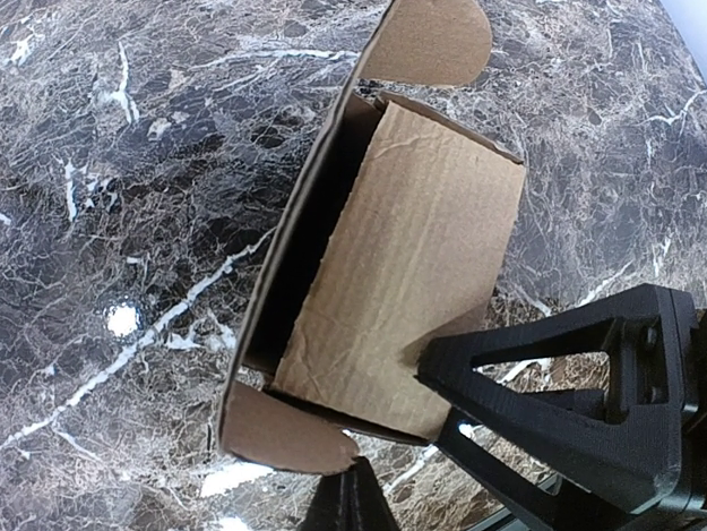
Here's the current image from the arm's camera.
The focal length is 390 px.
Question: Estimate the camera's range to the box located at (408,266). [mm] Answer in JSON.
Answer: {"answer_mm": 123}

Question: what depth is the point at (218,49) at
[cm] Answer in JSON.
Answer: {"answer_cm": 21.8}

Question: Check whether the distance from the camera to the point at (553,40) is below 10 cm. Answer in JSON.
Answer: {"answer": false}

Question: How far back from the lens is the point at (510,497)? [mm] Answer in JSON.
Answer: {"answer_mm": 111}

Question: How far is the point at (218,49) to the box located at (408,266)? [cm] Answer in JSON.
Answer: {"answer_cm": 20.2}

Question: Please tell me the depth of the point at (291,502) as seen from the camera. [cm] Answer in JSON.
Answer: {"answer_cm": 20.8}

